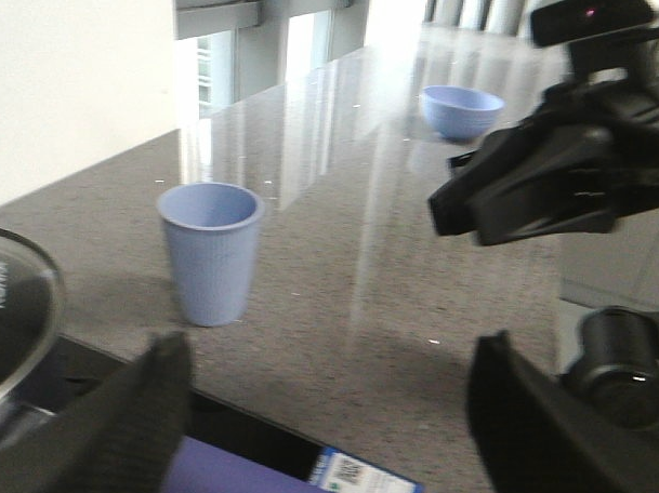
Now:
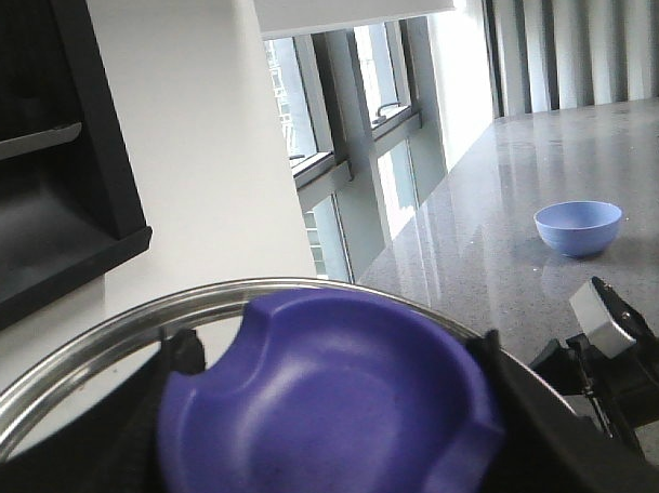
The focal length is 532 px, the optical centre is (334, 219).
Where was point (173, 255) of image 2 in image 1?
out of view
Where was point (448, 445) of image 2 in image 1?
moved
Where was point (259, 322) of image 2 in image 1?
moved
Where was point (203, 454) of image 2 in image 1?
moved
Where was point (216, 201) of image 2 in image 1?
out of view
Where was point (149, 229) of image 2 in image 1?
out of view
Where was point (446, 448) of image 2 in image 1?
moved
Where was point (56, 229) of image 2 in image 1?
out of view
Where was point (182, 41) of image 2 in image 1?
out of view
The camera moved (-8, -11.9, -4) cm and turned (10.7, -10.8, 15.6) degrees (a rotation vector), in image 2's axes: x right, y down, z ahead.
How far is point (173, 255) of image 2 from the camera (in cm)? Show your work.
In image 1: out of view, so can't triangulate
Estimated depth ≈ 60.8 cm
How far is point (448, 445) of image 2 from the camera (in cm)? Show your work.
In image 1: it moved, so can't triangulate
Estimated depth ≈ 8.8 cm
